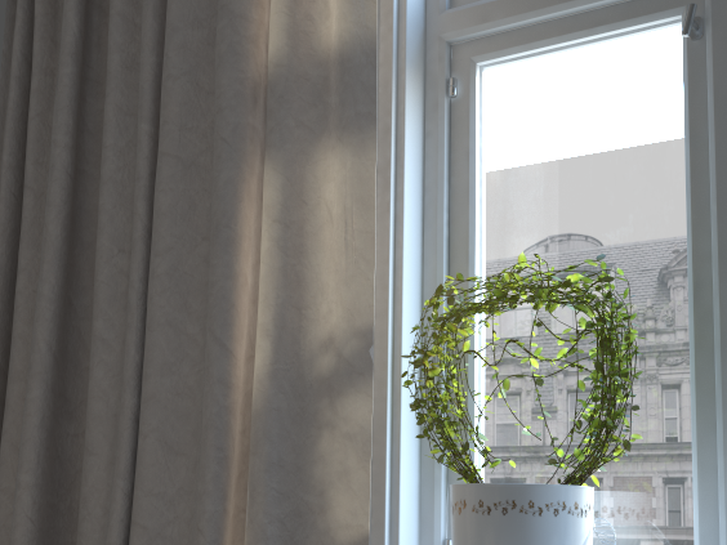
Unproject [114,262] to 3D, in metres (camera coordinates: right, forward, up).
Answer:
(-0.43, 1.97, 0.02)

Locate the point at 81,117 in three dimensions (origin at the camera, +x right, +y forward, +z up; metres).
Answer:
(-0.52, 2.12, 0.28)

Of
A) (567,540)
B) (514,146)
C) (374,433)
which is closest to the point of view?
(567,540)

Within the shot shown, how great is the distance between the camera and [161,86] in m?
1.95

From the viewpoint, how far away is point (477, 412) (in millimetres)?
1928

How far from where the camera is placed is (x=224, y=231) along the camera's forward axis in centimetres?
178

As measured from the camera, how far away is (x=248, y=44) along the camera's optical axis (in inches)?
73.2

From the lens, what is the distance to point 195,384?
1820 mm

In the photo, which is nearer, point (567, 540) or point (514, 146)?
point (567, 540)

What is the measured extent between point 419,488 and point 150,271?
1.89 ft

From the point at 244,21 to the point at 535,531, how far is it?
923 millimetres

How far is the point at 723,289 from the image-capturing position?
1.70 metres

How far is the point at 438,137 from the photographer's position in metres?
2.03

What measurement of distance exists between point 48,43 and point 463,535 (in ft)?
4.05

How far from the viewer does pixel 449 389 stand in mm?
1853

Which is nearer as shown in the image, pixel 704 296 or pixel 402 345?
pixel 704 296

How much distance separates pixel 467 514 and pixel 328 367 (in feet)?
0.98

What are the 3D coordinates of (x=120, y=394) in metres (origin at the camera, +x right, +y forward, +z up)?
(-0.41, 1.89, -0.20)

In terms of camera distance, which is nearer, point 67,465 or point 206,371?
point 206,371

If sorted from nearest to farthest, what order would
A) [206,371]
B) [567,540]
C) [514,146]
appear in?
[567,540] < [206,371] < [514,146]

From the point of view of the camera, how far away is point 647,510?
1.74m

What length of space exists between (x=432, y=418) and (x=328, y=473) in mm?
204

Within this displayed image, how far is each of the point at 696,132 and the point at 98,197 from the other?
3.43 ft
